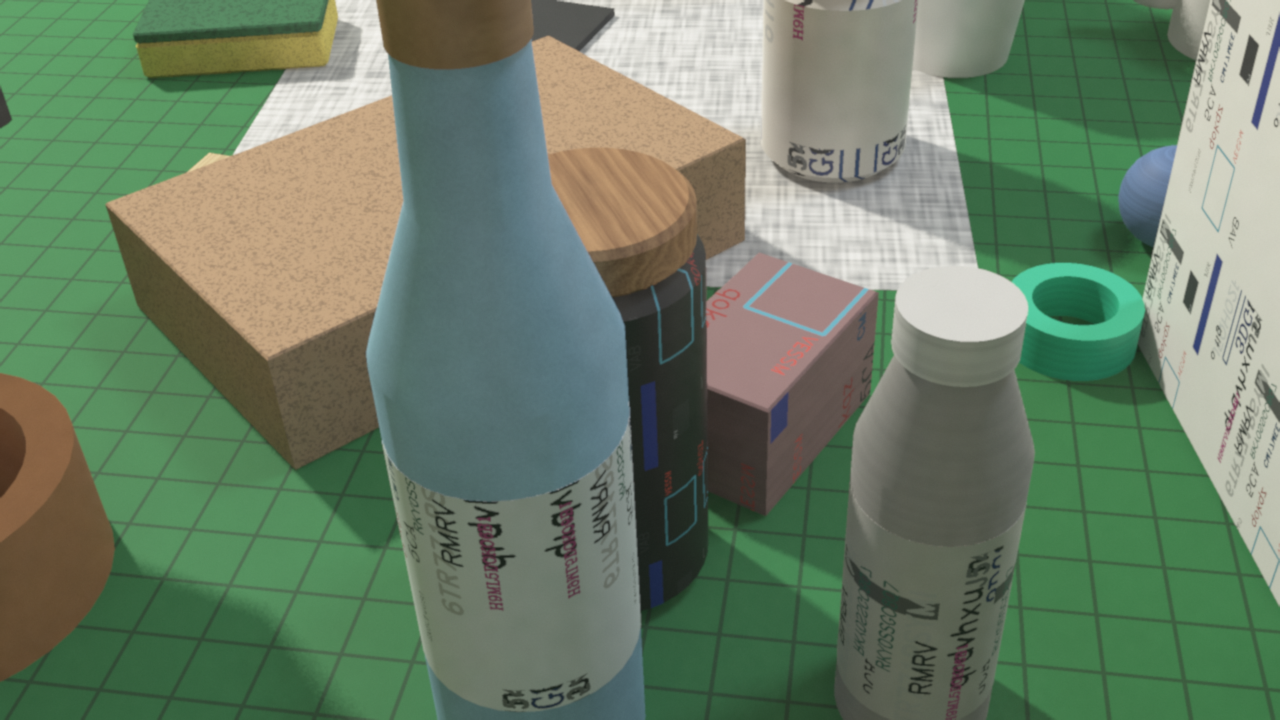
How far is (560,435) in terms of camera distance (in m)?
0.310

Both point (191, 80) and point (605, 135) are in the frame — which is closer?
point (605, 135)

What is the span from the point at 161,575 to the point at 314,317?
3.91 inches

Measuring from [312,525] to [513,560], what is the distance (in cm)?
17.0

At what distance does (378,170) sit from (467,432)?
28.2 centimetres

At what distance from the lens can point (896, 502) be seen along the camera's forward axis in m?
0.340

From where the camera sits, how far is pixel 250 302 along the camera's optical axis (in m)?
0.493

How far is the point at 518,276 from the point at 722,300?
0.669ft

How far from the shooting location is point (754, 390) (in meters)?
0.451

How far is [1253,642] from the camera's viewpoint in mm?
422

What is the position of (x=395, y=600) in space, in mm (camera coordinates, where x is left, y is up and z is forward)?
(78, -77, 448)

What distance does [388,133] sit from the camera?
586 mm

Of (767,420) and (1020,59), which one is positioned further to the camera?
(1020,59)

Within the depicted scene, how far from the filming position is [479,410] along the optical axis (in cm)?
30.1

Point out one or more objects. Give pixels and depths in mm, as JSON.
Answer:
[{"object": "box", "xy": [781, 374], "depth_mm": 457}]

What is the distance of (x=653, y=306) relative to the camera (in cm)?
36.7

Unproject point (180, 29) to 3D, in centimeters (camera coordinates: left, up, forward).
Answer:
(24.0, 17.3, 73.4)

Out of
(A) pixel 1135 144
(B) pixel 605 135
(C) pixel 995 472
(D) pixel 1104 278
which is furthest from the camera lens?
(A) pixel 1135 144
